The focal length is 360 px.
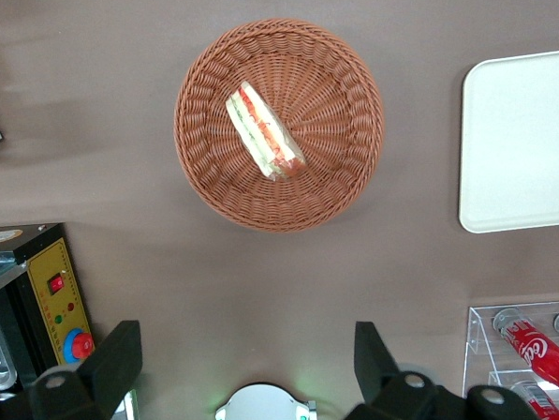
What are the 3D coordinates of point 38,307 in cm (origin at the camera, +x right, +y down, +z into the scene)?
(-36.2, 14.7, 54.1)

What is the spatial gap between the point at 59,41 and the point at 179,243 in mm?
353

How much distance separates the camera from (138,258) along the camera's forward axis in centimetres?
63.8

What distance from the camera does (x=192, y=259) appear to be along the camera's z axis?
636 millimetres

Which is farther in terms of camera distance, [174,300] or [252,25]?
[174,300]

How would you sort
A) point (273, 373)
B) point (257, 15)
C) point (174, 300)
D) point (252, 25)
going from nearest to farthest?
1. point (252, 25)
2. point (257, 15)
3. point (174, 300)
4. point (273, 373)

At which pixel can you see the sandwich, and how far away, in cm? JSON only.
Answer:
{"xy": [264, 133], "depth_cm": 46.6}

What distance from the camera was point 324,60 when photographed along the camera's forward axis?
1.657ft

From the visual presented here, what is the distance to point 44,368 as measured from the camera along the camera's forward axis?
1.826ft

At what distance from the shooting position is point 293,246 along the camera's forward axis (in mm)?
623

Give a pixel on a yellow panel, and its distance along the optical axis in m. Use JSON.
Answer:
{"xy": [56, 300], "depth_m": 0.582}

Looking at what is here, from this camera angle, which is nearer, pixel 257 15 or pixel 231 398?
pixel 257 15

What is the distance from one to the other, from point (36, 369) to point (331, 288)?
0.487 meters

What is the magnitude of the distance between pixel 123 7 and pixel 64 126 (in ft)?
0.662

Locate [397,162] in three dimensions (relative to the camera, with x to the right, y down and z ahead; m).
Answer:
(0.186, -0.075, 0.573)

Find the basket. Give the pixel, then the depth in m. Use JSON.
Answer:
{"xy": [340, 159], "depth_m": 0.560}

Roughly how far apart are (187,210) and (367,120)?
1.050 ft

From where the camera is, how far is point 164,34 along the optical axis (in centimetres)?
52.2

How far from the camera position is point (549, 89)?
530 millimetres

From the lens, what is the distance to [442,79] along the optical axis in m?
0.532
